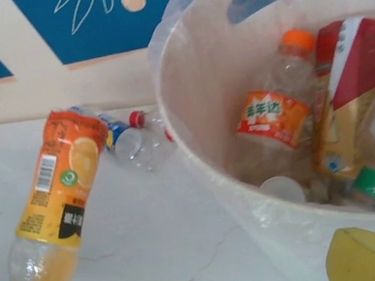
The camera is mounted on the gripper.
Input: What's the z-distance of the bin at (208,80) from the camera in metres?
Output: 0.346
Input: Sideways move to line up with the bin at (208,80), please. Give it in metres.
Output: 0.064 to the right
